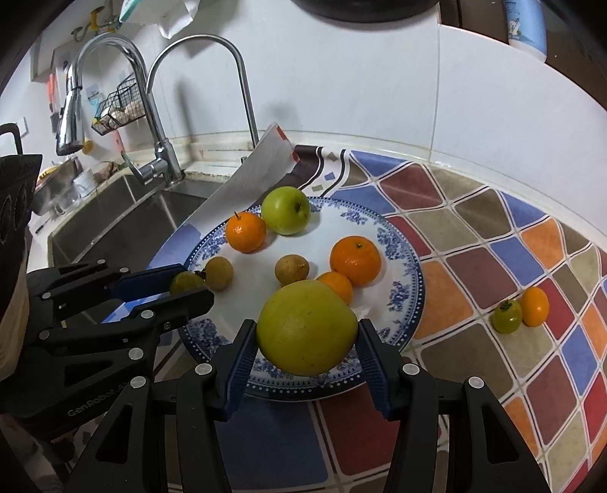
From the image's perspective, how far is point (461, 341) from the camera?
0.146m

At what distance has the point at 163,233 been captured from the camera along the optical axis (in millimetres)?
323

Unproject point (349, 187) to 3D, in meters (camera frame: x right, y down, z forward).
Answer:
(0.058, -0.101, 0.308)

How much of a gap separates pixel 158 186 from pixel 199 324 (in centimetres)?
44.9

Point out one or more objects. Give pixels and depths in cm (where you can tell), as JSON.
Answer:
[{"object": "white tiled wall", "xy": [379, 76], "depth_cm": 22.1}, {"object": "blue-patterned white plate", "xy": [398, 242], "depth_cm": 20.9}, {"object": "small dark green fruit", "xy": [184, 282], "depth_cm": 13.9}, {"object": "small orange", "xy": [535, 306]}, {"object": "green apple", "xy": [286, 210], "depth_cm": 21.6}, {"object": "large yellow-green fruit", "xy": [307, 328], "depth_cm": 9.8}]

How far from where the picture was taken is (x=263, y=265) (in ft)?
0.707

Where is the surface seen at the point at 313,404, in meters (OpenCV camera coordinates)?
(0.004, 0.092, 0.130)

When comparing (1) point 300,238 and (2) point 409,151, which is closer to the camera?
(1) point 300,238

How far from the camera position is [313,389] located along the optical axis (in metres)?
0.127

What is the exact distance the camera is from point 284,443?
113mm

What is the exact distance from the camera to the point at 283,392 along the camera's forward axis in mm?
126

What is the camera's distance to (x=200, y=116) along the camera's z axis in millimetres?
402

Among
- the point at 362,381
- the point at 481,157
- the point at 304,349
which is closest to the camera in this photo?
the point at 304,349

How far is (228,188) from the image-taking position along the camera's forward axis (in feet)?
0.870

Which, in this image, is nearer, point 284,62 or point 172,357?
point 172,357

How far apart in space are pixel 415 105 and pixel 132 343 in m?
0.356

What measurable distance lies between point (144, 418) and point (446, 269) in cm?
24.0

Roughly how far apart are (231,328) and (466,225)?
28.1 centimetres
